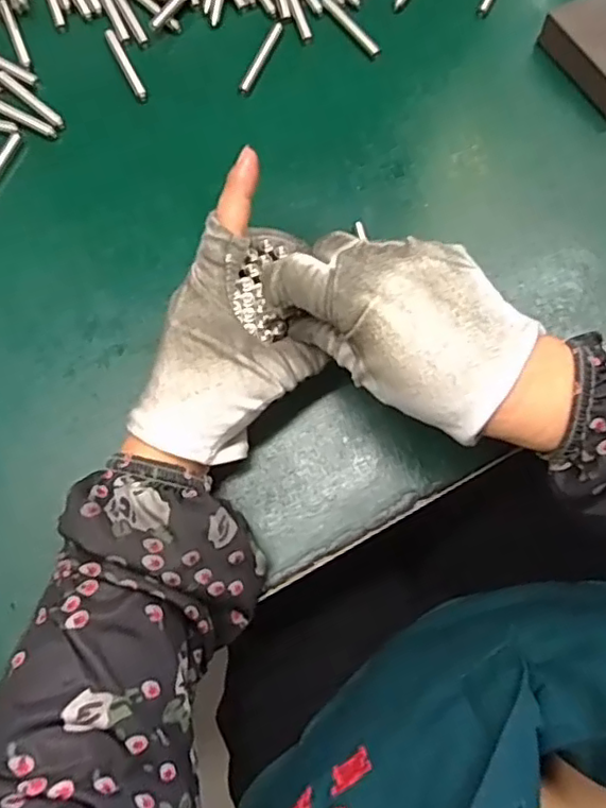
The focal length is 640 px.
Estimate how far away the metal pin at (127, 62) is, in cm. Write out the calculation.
Endpoints: (107, 28), (144, 101)
True size: about 5.4 cm
Size in pixels = sqrt((144 - 107)^2 + (101 - 28)^2) = 82 px
Distance = focal length * true size / size in pixels = 640 * 5.4 / 82 = 42.1 cm
